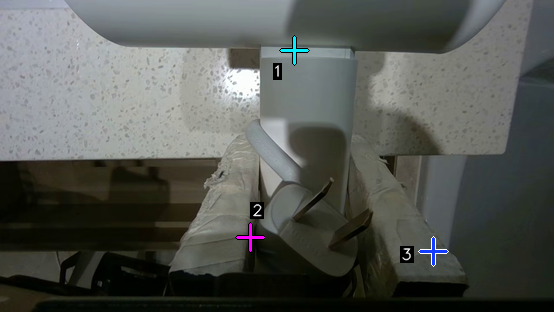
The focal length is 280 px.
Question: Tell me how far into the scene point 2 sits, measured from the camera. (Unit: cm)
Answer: About 8.4 cm.

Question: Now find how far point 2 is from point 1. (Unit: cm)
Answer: About 6.4 cm.

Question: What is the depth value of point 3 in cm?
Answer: About 7.7 cm.

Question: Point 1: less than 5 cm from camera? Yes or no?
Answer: No.

